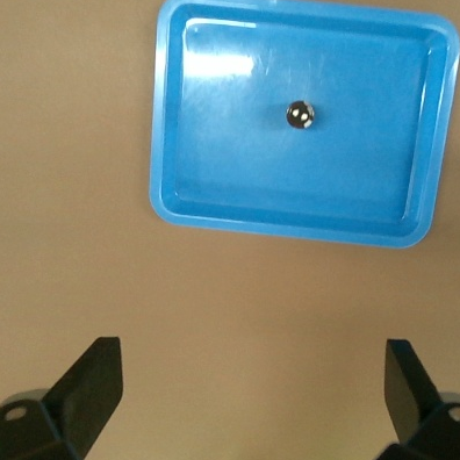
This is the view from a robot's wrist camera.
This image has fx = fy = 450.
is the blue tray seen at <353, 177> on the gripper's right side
Yes.
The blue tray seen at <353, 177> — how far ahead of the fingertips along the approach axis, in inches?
Still 15.4 in.
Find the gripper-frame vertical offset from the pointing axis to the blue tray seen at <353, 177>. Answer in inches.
It's 1.9 in up.
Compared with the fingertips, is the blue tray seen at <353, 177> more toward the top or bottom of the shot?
The blue tray seen at <353, 177> is closer to the top edge than the fingertips.
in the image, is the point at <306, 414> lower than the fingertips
Yes.
